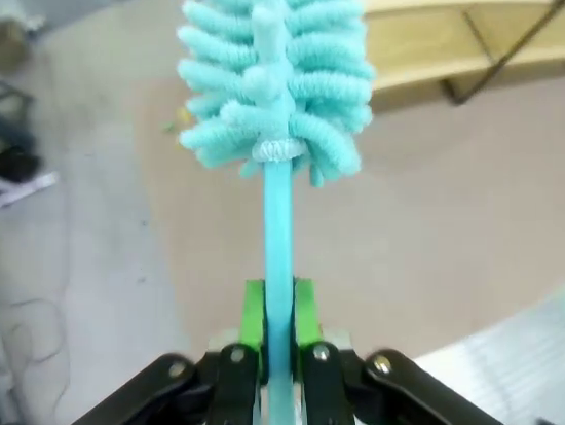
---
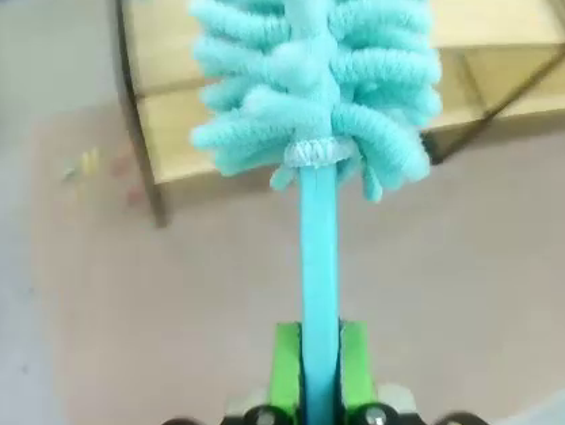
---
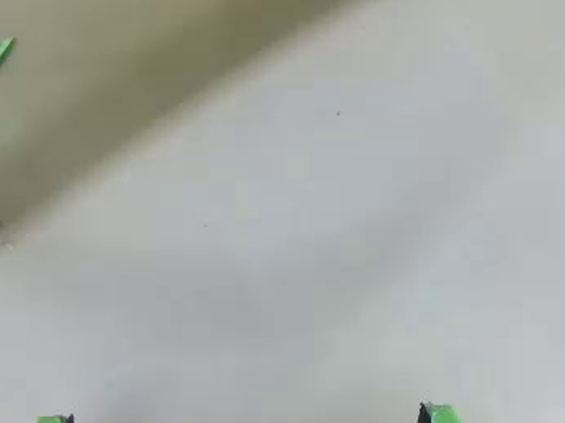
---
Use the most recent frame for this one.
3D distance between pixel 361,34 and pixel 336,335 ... 0.13 m
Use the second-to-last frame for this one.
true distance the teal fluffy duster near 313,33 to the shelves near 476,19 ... 0.32 m
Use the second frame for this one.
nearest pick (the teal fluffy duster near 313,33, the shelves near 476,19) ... The teal fluffy duster
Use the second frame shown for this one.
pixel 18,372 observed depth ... 1.31 m
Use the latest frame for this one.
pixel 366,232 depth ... 0.24 m
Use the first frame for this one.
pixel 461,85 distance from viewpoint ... 0.65 m
